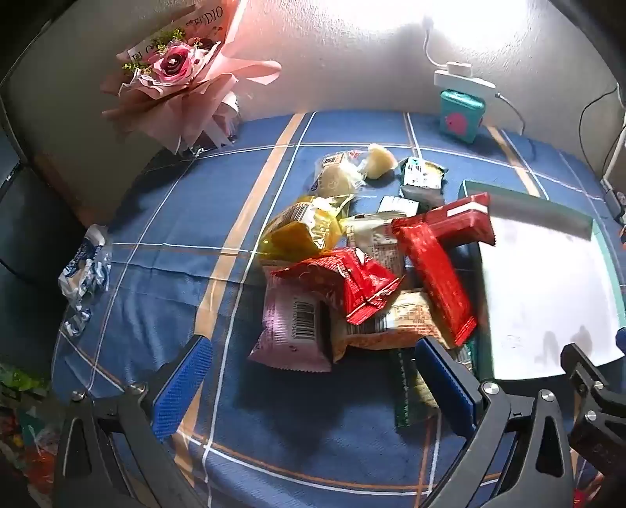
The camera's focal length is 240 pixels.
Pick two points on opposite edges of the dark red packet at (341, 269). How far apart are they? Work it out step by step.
True size ≈ 4.7 cm
Edge pixels: (323, 298), (355, 248)
Apparent size = √((355 − 323)² + (298 − 248)²) = 59 px
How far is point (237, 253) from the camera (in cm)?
27.4
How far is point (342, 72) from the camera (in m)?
0.361
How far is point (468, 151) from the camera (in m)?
0.313
